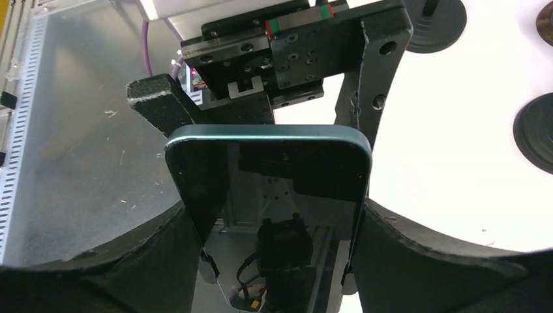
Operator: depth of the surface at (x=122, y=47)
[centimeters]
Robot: 56.2 centimeters
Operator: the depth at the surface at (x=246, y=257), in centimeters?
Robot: 14.0 centimeters
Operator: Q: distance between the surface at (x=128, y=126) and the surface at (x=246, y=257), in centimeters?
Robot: 44.5 centimeters
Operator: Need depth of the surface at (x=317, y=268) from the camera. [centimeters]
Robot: 14.1 centimeters
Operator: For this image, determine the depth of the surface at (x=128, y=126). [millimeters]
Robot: 495 millimeters
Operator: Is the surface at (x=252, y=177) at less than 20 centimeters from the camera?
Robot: Yes
